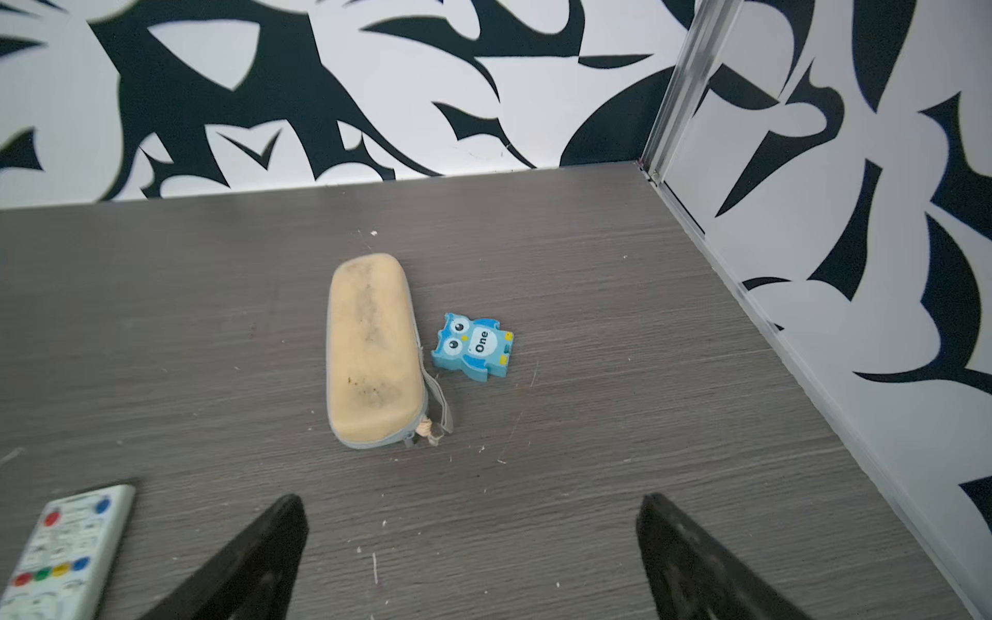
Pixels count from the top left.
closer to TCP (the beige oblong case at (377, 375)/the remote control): the beige oblong case
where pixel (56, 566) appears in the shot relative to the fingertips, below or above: below
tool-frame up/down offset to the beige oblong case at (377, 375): 7.4 cm down
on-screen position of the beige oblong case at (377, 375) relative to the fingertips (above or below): above
